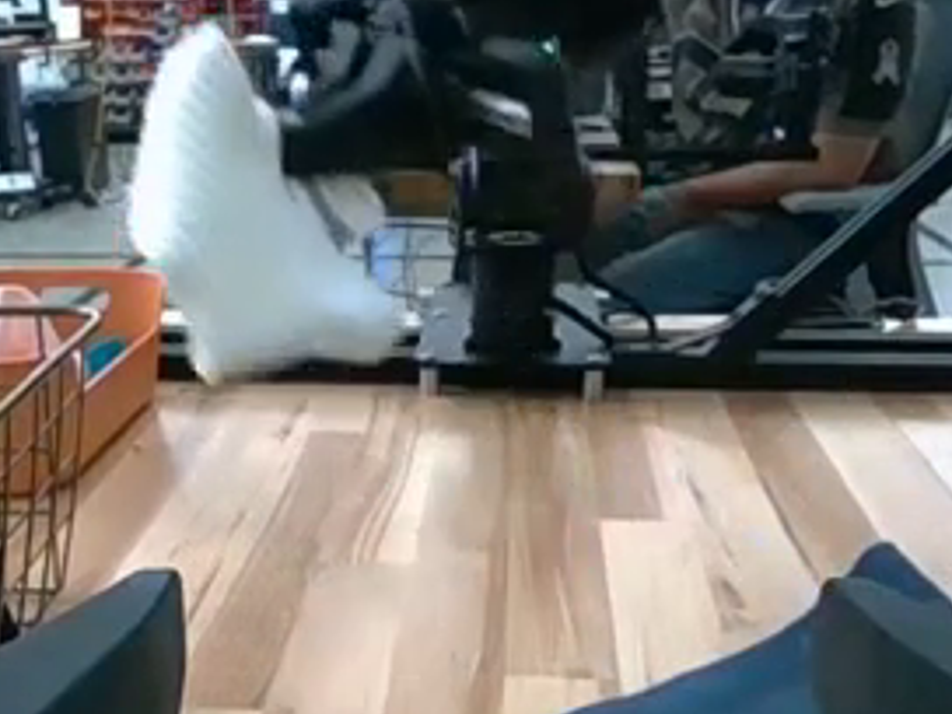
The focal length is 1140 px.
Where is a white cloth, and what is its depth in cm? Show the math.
Pixel: (278, 299)
Opposite edges: (171, 46), (323, 357)
Size in the image = √((323 - 171)² + (357 - 46)²) = 346 px
Physical size ≈ 14.5 cm
Distance from the camera = focal length × physical size / size in the image = 1140 × 14.5 / 346 = 47.8 cm
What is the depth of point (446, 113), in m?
0.479
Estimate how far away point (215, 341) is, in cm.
49.4
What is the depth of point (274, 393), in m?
0.765
